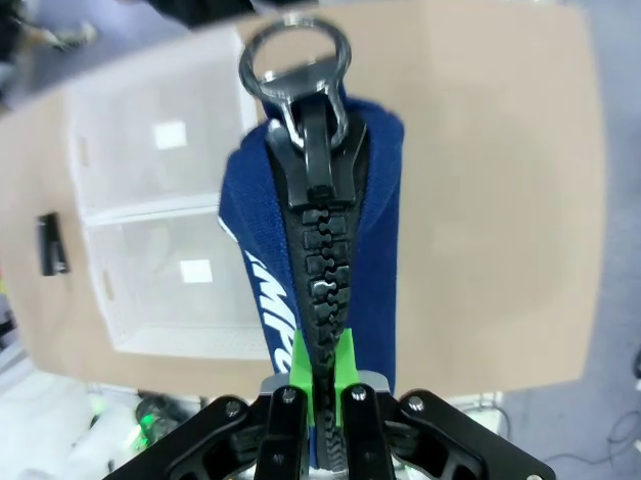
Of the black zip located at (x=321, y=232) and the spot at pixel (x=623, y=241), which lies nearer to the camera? the black zip located at (x=321, y=232)
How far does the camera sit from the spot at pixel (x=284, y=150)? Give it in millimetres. roughly 114 mm
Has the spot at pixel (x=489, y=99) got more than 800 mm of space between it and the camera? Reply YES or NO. NO
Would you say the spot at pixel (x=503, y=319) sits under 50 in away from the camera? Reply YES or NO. YES
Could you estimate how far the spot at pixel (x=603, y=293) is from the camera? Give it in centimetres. roughly 122.6 cm
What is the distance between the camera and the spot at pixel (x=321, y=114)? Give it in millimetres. roughly 111 mm
